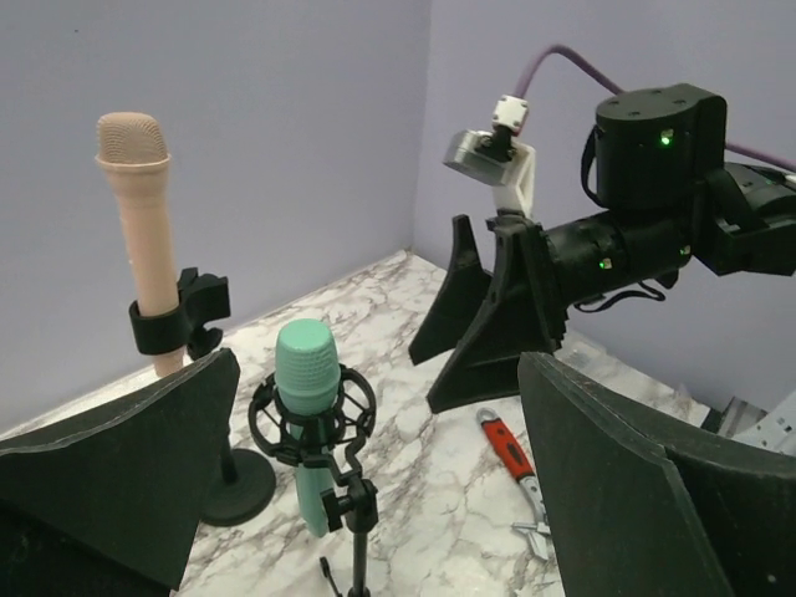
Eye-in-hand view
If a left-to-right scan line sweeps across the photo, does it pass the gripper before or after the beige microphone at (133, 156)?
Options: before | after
after
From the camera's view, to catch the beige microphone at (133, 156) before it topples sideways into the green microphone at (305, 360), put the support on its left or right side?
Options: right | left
right
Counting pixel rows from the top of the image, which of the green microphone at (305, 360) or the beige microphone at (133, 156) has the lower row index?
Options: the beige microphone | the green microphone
the beige microphone
